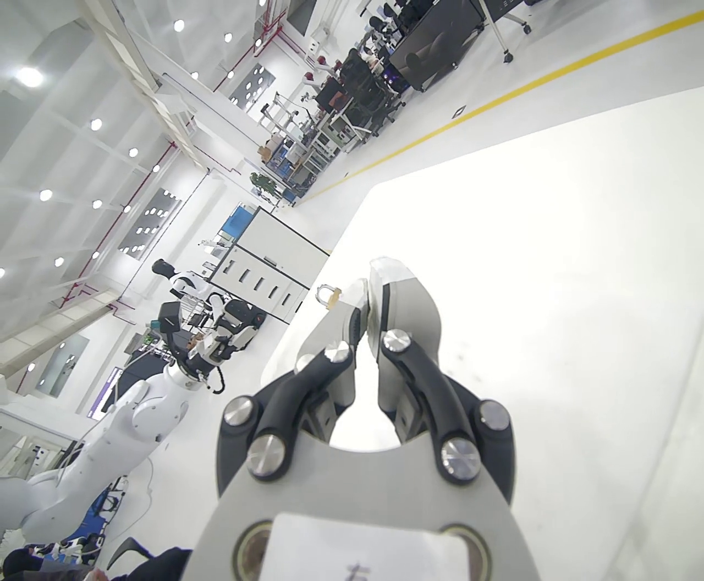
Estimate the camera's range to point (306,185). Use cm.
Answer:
636.2 centimeters.
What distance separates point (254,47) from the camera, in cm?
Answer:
567.8 centimeters.
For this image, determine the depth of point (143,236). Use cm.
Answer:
562.3 centimeters.
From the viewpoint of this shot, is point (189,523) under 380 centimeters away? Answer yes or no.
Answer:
Yes.
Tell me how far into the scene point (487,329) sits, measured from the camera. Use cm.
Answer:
24.1 centimeters.
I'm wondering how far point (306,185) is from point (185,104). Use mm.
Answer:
2816 millimeters.
